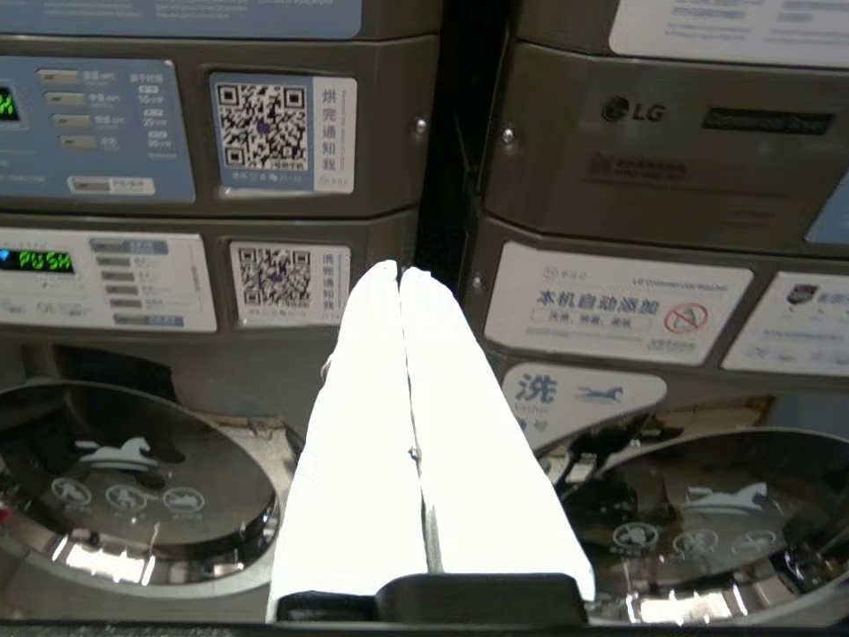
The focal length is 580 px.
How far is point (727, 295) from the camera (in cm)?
46.4
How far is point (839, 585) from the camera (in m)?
0.77
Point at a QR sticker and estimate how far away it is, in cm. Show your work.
Pixel: (263, 120)
Endpoints: (220, 126), (306, 126)
Size in the image = 306 - 220 = 86 px
Real size ≈ 6.0 cm
Depth = focal length · real size / size in the image = 580 · 6.0 / 86 = 40.5 cm
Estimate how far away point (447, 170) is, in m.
0.48
